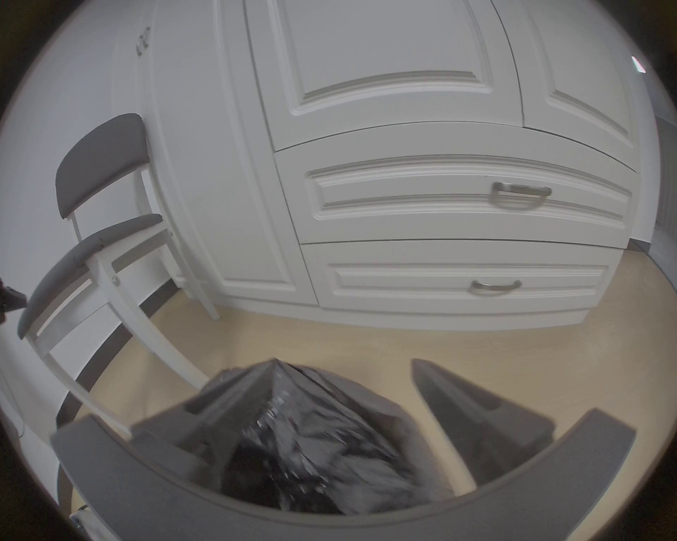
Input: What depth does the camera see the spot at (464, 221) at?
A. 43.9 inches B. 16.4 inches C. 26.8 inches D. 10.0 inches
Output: D
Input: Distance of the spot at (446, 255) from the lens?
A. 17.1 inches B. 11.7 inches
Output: B
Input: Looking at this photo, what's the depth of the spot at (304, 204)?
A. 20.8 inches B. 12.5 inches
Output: B
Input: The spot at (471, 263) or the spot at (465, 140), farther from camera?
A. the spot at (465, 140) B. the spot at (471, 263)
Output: B
